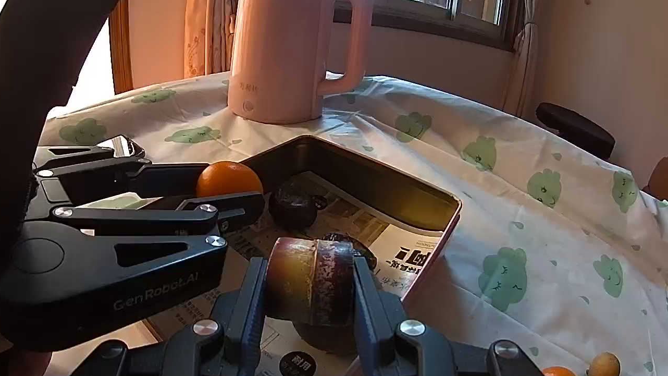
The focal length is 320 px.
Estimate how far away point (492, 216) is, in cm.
26.7
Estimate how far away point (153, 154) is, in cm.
32.4
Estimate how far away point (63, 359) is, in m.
0.121
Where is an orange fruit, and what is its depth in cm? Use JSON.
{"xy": [224, 178], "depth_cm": 17.0}
